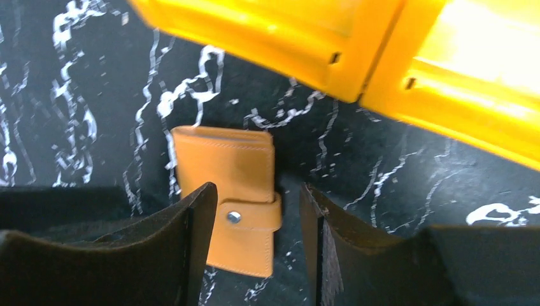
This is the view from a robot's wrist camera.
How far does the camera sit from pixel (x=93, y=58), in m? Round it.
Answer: Approximately 0.21 m
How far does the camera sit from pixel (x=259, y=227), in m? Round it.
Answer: Approximately 0.19 m
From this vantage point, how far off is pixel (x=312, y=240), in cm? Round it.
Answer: Approximately 10 cm
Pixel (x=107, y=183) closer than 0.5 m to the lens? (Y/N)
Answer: Y
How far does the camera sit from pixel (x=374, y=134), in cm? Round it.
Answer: Approximately 16 cm
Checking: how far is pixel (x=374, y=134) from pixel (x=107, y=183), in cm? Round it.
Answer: Approximately 24 cm
